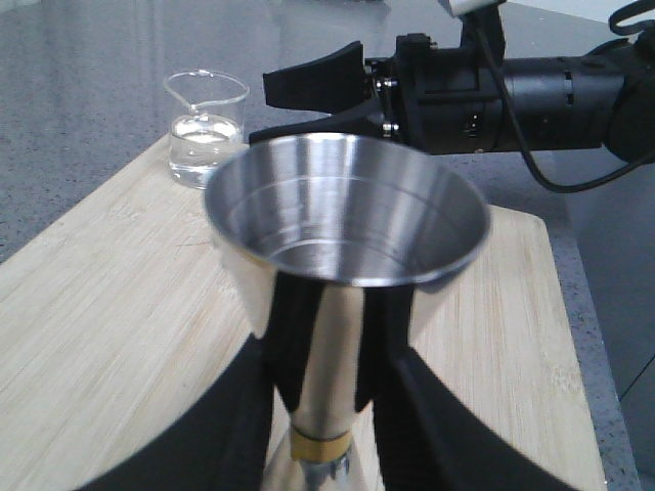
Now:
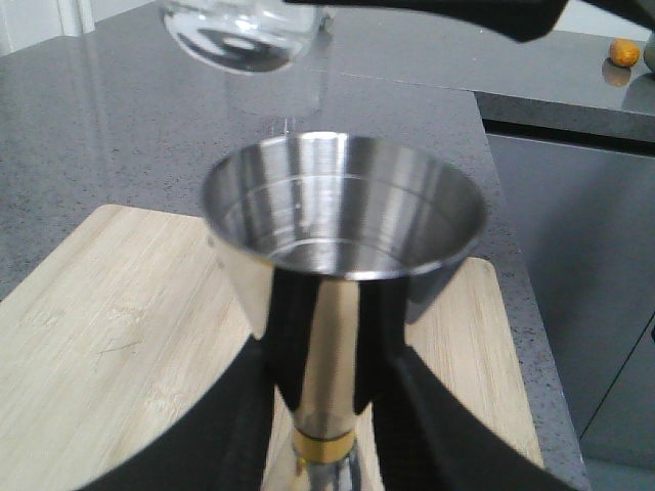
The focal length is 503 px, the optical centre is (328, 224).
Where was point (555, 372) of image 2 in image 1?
[596, 323]
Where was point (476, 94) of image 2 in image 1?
hidden
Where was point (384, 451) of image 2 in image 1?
on the gripper
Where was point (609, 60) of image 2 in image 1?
out of view
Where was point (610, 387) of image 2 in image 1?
[628, 388]
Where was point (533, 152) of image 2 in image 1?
hidden
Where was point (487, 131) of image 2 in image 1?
hidden
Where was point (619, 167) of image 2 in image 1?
out of view
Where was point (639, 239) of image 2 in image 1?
out of view
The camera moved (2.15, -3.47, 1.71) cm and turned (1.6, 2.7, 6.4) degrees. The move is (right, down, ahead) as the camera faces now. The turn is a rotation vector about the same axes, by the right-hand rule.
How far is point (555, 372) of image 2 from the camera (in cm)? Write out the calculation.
In image 1: (596, 323)
Lens distortion: small
Without the rotation = (596, 323) rotated by (-1.6, -2.7, -6.4) degrees = (577, 306)
Shift in y = 306 − 372 = -66 px
Pixels from centre = 306 − 224 = 82 px
Depth = (focal length × move down − pixels from centre × move ahead) ÷ shift = (503 × (-3.47) − 82 × 1.71) ÷ (-66) = (-1745.41 − 140.22) ÷ (-66) = -1885.63 ÷ (-66) = 28.6 cm
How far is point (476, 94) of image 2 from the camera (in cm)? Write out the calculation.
In image 1: hidden, so can't triangulate
Depth by eye ≈ 73.8 cm
